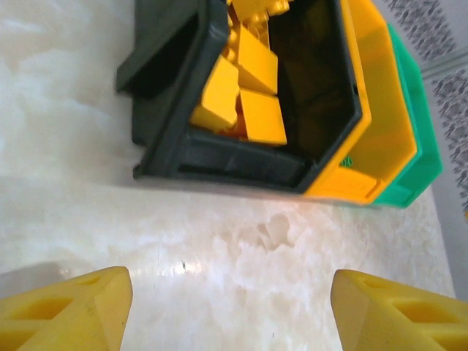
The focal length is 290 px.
would 38 cm of forward travel leave the gripper short of the orange bin @ (380,139)
A. No B. Yes
-> A
What's the forward offset of the black bin @ (219,157) from the fingertips along the tool axis?
A. 2.7 cm B. 5.2 cm
-> B
By how much, and which way, is the orange bin @ (380,139) off to the side of the gripper?
A. left 14.0 cm B. right 14.0 cm
-> B
The black bin @ (219,157) sideways from the fingers: how far (centimetres)?
-> left 0.5 cm
